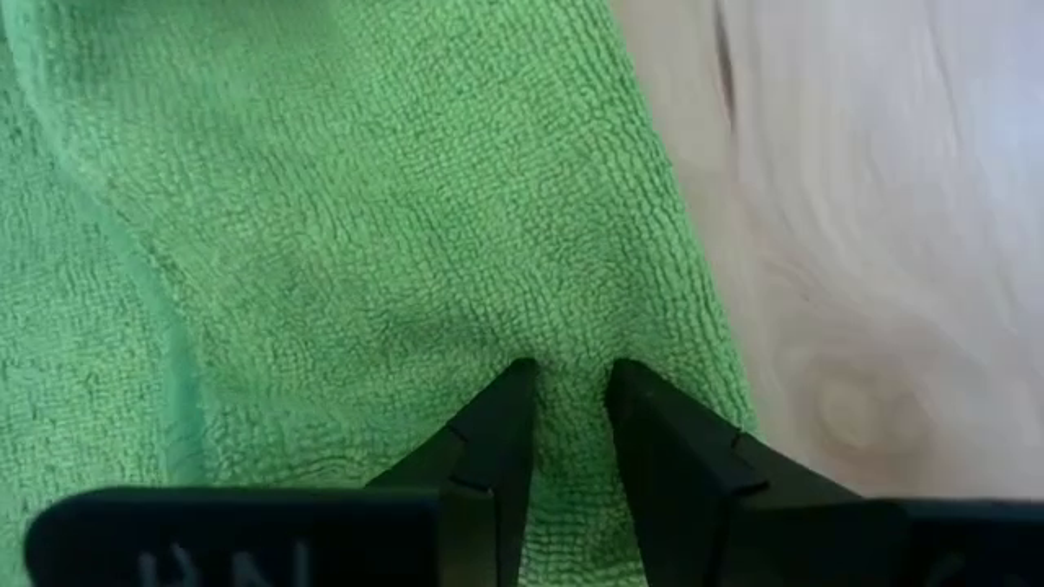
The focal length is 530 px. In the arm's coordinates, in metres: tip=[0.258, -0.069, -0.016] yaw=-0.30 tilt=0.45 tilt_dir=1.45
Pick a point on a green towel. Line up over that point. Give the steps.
Green towel: at (570, 346)
Spot straight below the gripper: (575, 391)
Gap right in the picture ≈ -0.002 m
Gap up in the picture ≈ 0.009 m
Picture right, in the arm's axes = (cos(yaw), sin(yaw)) = (cos(-0.30), sin(-0.30)) = (0.955, -0.296)
Picture up, in the arm's axes = (-sin(yaw), cos(yaw)) = (0.296, 0.955)
Move = gap right × picture right + gap up × picture up = -0.002 × (0.955, -0.296) + 0.009 × (0.296, 0.955) = (0.001, 0.009) m
Target = tip + move = (0.258, -0.069) + (0.001, 0.009) = (0.259, -0.060) m
Distance to move = √(0.001² + 0.009²) = 0.009 m
Lined up before the move (within 0.02 m)? 0.009 < 0.02, so yes
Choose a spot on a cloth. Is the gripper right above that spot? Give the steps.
Cloth: at (408, 212)
Spot straight below the gripper: (575, 391)
Gap right in the picture ≈ -0.034 m
Gap up in the picture ≈ 0.036 m
Picture right, in the arm's axes = (cos(yaw), sin(yaw)) = (cos(-0.30), sin(-0.30)) = (0.955, -0.296)
Picture up, in the arm's axes = (-sin(yaw), cos(yaw)) = (0.296, 0.955)
Move = gap right × picture right + gap up × picture up = -0.034 × (0.955, -0.296) + 0.036 × (0.296, 0.955) = (-0.022, 0.044) m
Target = tip + move = (0.258, -0.069) + (-0.022, 0.044) = (0.236, -0.025) m
Distance to move = √((-0.022)² + 0.044²) = 0.049 m
Lined up (within 0.02 m)? 0.049 ≥ 0.02, so no
